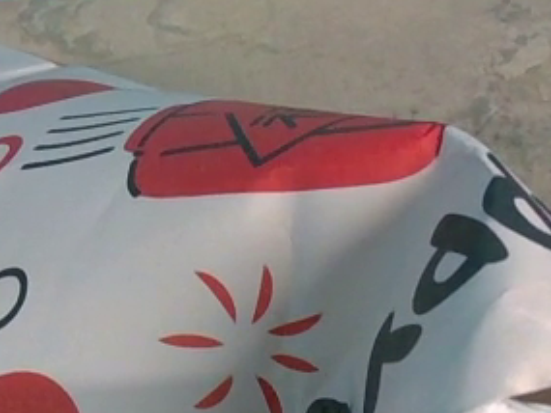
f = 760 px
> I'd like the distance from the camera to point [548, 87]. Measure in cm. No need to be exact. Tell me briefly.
The z-distance from the camera to point [548, 87] is 44 centimetres.
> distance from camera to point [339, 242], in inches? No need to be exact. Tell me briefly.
The camera is separated from point [339, 242] by 5 inches.
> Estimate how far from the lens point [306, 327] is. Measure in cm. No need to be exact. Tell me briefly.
From the lens, point [306, 327] is about 13 centimetres away.
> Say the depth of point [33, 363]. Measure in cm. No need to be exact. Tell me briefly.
The estimated depth of point [33, 363] from the camera is 14 centimetres.
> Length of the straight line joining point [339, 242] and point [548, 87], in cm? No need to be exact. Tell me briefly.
The distance from point [339, 242] to point [548, 87] is 35 centimetres.
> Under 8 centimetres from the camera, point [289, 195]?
No
